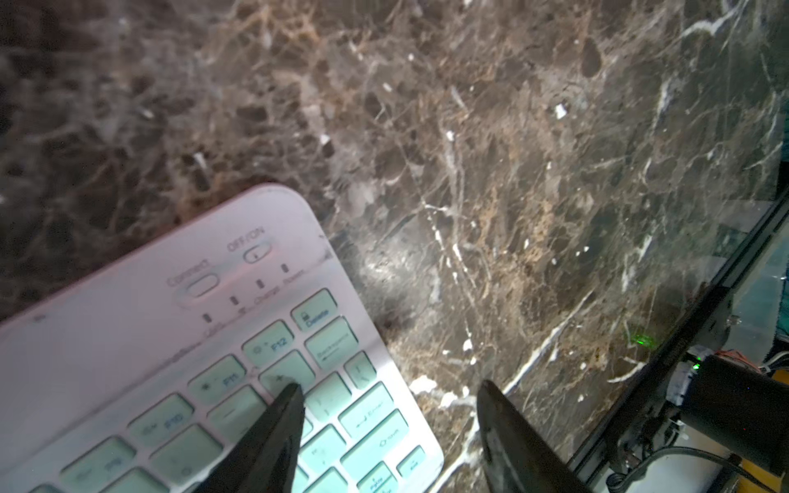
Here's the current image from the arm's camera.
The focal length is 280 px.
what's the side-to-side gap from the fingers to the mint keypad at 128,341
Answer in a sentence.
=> The lateral move that lines the hand up with the mint keypad at 128,341 is 2.8 in to the left.
